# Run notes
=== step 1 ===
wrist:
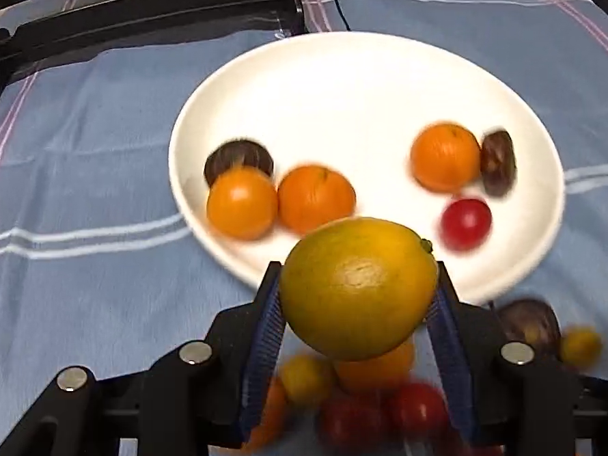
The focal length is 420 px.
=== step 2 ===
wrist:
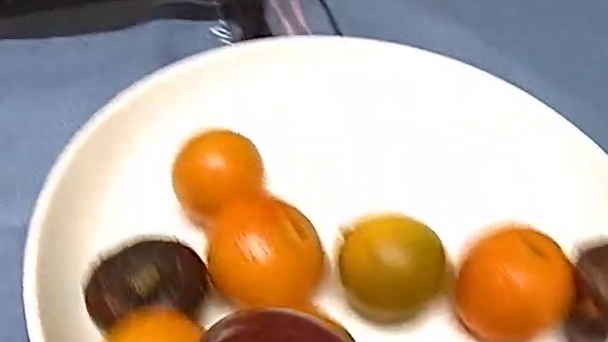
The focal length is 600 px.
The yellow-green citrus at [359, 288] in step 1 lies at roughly 9.3 centimetres from the camera.
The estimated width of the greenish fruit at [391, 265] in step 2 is 3.8 centimetres.
